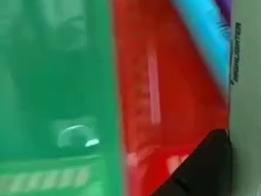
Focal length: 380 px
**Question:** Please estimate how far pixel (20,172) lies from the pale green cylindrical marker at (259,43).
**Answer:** Roughly 5.8 inches.

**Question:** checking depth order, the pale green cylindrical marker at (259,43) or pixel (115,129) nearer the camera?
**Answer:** Closer: the pale green cylindrical marker at (259,43)

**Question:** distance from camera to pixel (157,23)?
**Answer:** The depth is 7.1 inches.

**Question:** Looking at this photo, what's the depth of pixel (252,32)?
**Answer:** Around 3.2 inches.

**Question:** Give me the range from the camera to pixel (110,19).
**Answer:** Depth: 5.8 inches.

